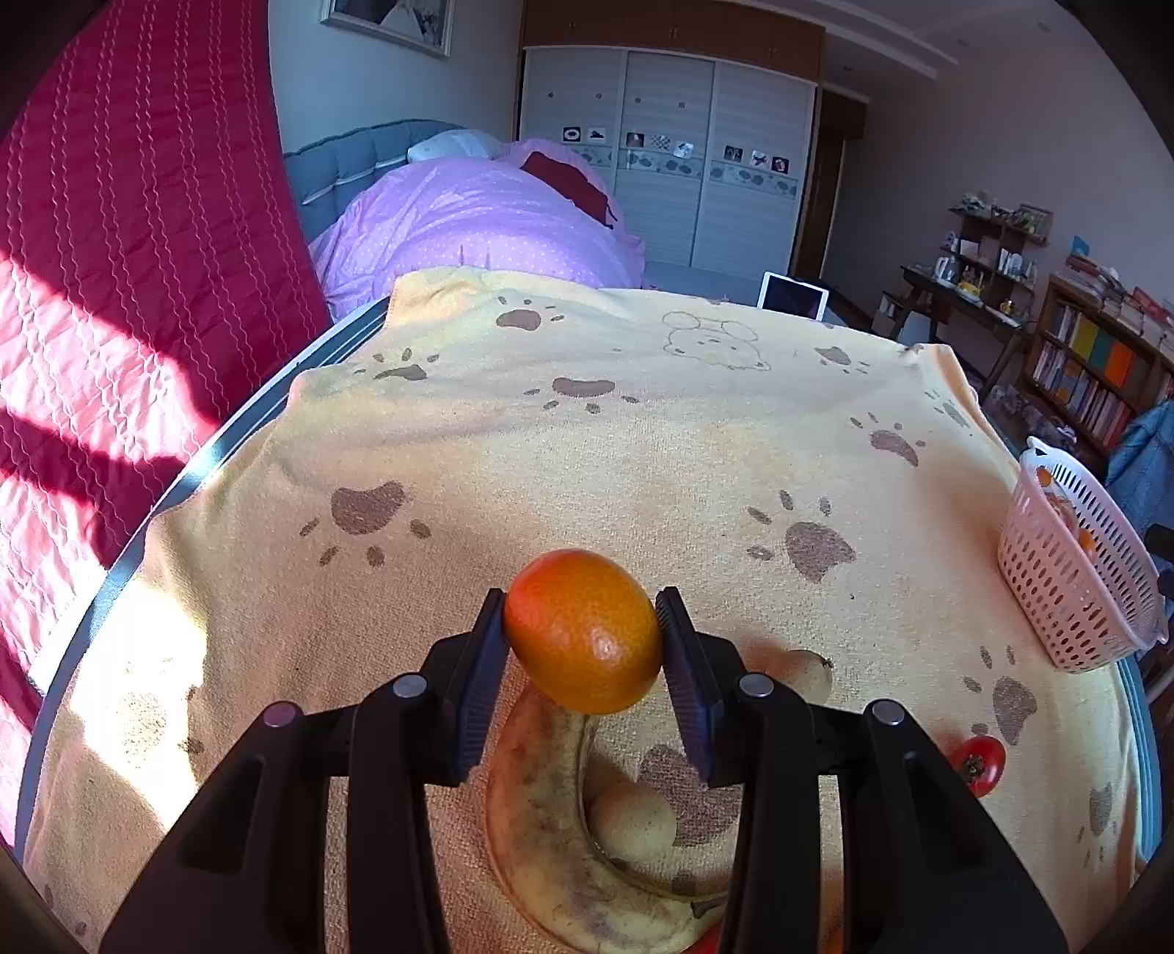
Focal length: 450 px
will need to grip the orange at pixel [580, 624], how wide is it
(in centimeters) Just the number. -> 3.3
